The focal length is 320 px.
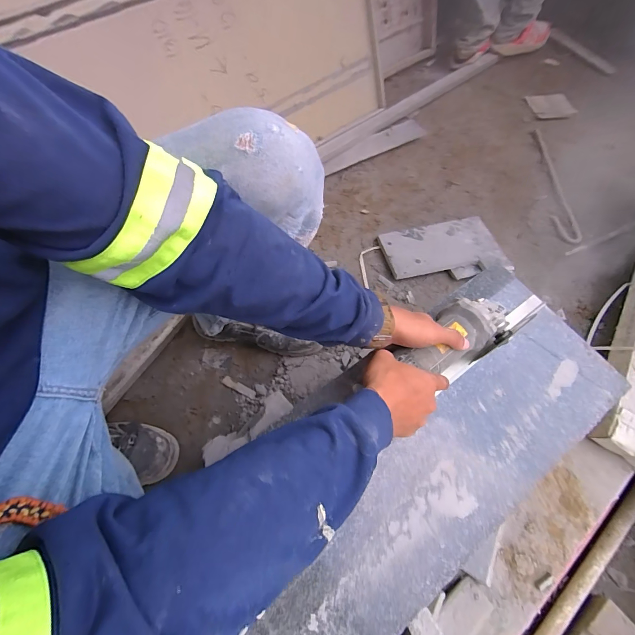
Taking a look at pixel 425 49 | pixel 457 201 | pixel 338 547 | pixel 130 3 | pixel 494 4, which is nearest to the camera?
pixel 338 547

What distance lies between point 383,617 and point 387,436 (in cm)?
23.8

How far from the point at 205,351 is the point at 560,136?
1.262m

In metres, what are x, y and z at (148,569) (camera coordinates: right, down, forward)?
(-0.090, 0.133, 0.172)

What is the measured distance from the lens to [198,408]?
667mm

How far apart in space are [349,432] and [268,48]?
2.982 ft

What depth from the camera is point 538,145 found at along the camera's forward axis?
1.025 metres

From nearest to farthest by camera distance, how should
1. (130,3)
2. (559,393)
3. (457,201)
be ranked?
1. (559,393)
2. (130,3)
3. (457,201)

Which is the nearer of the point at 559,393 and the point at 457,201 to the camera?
the point at 559,393

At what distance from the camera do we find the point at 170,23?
0.678m

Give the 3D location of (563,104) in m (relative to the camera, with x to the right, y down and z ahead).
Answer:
(0.840, -0.728, 1.107)

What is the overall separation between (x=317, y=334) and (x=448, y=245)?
0.623 meters

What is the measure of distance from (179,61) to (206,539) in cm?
91.3

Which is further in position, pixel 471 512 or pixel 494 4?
pixel 494 4

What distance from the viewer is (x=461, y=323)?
44.5 cm

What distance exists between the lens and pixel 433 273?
0.815m

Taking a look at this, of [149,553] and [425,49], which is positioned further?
[425,49]

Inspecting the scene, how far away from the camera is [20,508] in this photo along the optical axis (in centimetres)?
23.1

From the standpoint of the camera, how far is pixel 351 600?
1.218ft

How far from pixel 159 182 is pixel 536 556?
0.764m

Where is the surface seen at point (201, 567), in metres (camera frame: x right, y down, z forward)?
(-0.064, 0.139, 0.180)

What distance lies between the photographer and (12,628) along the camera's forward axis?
13.6 cm

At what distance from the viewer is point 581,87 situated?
1.136m
